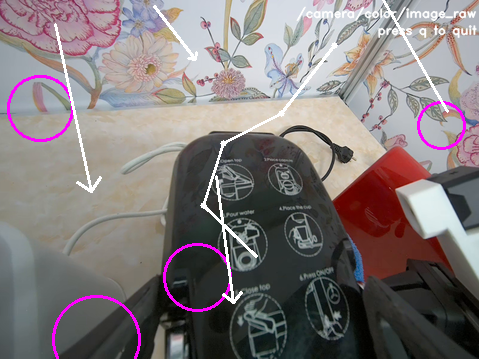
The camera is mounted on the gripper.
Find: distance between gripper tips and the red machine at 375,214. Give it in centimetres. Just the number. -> 22.6
